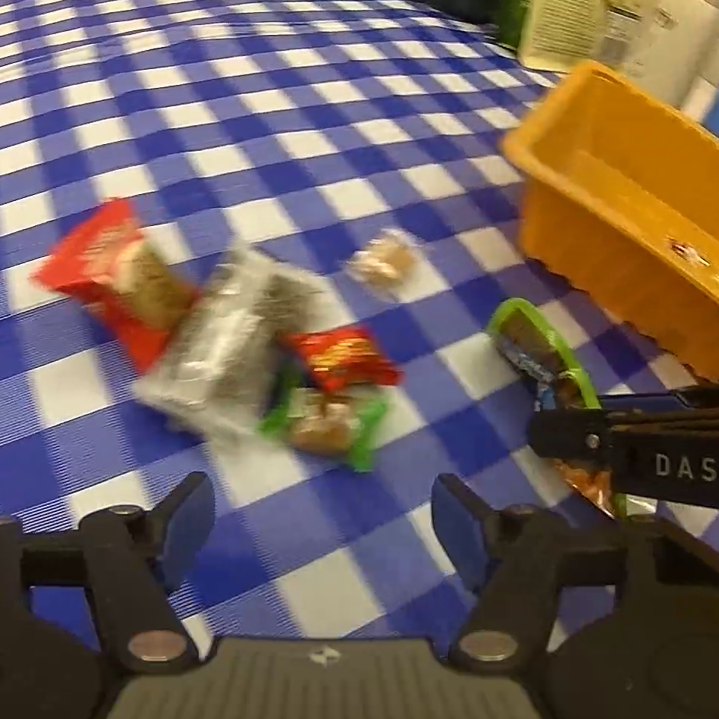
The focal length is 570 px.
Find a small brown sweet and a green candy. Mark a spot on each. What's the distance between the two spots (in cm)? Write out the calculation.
Small brown sweet: at (383, 262), depth ≈ 26.3 cm
Green candy: at (328, 424), depth ≈ 20.4 cm
Offset in the image plane ≈ 7.3 cm
Depth offset = 26.3 − 20.4 = 5.9 cm
Total distance = √(offset in the image plane² + depth offset²) = √(7.3² + 5.9²) = 9.4 cm
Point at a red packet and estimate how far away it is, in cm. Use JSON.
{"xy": [110, 280], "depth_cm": 19.3}
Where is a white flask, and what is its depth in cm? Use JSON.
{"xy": [687, 19], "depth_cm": 36.3}
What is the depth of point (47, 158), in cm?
28.5
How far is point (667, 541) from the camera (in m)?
0.079
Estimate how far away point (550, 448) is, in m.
0.210
